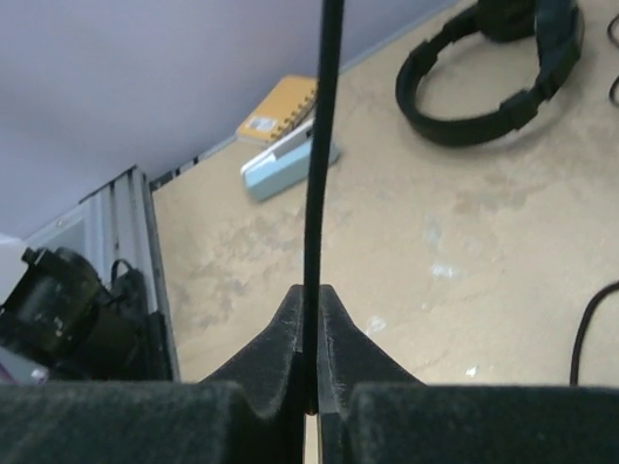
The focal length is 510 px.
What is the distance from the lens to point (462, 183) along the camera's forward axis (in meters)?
0.449

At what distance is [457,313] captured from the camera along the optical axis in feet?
1.242

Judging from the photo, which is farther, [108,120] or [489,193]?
[108,120]

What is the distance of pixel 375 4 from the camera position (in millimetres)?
647

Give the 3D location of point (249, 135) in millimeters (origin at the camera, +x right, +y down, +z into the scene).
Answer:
(-73, -117, 620)

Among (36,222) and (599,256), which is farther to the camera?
(36,222)

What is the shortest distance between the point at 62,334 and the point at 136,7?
37.8cm

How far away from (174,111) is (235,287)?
11.53 inches

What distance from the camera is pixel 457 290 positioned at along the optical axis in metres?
0.390

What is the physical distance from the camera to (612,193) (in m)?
0.379

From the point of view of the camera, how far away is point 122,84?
62.9cm

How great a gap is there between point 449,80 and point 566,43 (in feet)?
0.428

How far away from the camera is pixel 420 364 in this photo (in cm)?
36.8

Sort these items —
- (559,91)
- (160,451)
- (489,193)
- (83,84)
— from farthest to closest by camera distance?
(83,84), (559,91), (489,193), (160,451)

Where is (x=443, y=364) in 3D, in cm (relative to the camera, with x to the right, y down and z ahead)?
(9.6, 9.5, 36.1)

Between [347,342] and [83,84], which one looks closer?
[347,342]

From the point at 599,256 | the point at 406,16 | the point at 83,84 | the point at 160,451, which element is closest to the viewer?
the point at 160,451

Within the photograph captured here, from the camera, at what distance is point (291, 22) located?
637mm

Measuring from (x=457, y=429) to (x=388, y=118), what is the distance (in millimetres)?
532

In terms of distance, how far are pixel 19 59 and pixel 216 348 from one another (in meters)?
0.402

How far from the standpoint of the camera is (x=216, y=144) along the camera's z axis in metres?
0.716

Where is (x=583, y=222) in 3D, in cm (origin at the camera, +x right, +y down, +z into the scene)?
(20.5, -0.7, 37.7)

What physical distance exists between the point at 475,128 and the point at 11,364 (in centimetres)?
53.0
